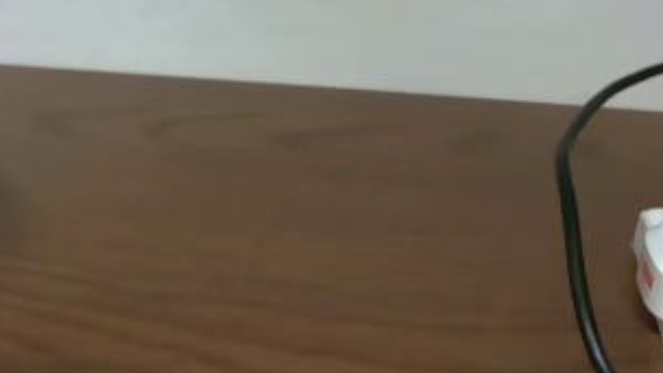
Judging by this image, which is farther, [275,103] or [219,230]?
[275,103]

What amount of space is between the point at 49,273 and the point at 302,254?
0.14 meters

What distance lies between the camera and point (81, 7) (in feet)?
2.10

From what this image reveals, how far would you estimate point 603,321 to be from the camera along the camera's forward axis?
1.162 feet

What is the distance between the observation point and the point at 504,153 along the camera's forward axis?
0.52 metres

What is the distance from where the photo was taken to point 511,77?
0.60m

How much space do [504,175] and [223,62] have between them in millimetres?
286

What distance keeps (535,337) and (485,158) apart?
191mm

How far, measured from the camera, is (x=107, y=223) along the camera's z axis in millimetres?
451

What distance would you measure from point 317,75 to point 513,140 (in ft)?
0.63

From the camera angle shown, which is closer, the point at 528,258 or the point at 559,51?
the point at 528,258

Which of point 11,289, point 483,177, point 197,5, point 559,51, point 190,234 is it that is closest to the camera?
point 11,289

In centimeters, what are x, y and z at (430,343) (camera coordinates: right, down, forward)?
(5.0, 7.8, 34.8)

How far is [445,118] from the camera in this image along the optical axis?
568mm

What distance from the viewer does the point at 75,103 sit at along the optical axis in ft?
2.01

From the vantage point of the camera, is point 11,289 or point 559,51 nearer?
point 11,289

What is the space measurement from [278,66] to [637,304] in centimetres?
38.3

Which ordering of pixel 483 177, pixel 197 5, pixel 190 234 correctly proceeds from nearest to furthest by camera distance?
pixel 190 234, pixel 483 177, pixel 197 5

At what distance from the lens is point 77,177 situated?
0.50 meters

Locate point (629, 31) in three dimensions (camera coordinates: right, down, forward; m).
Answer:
(0.246, -0.128, 0.561)

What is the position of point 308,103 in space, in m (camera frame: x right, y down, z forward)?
(-0.018, -0.070, 0.599)

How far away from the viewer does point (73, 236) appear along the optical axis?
0.44 m

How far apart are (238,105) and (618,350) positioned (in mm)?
374
